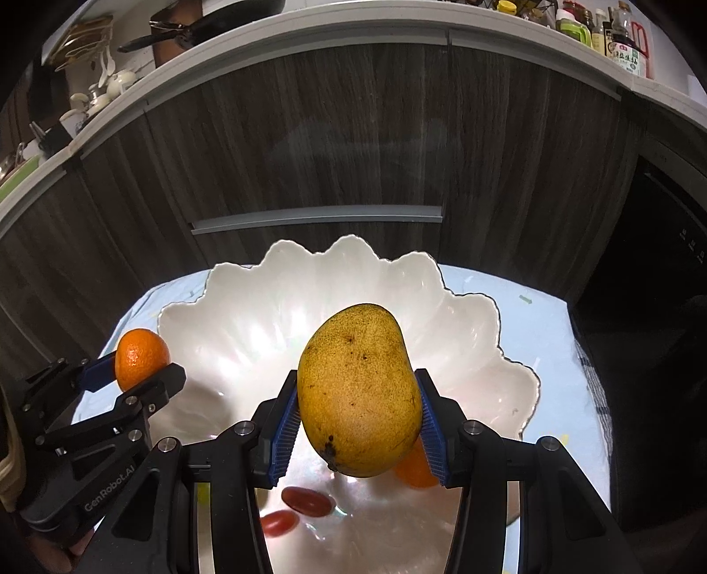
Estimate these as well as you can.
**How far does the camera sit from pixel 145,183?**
45.7 cm

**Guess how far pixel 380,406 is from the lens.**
8.5 cm

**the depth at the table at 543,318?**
21.8 cm

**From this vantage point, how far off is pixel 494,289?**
25.4 cm

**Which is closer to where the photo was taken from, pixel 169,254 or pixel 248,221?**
pixel 248,221

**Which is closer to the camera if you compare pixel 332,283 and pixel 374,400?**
pixel 374,400

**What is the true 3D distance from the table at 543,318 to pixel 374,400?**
21.9 cm

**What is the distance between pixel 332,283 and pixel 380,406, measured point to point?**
15.7 cm

